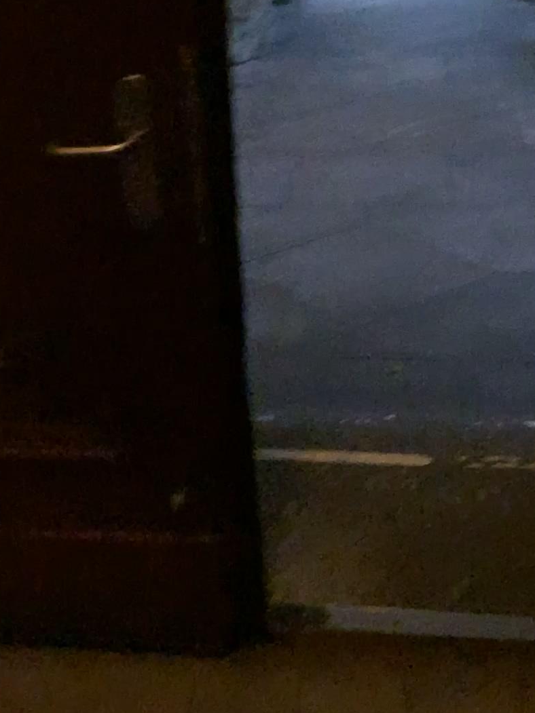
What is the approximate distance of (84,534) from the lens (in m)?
2.00

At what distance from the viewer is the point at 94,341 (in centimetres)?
183

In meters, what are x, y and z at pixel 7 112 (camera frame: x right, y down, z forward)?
(-0.40, -0.38, 1.65)

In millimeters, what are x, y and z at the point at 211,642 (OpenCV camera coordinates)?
(-109, 552, 2097)

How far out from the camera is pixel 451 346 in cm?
478

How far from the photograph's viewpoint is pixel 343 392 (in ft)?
14.8

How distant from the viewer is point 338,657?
6.86ft

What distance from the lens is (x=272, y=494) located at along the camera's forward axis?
255 centimetres

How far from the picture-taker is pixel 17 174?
5.56 ft

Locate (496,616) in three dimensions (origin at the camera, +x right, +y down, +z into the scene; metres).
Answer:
(0.45, 0.51, 2.12)

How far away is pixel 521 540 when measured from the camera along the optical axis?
2.33 meters

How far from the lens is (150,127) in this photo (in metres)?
1.63
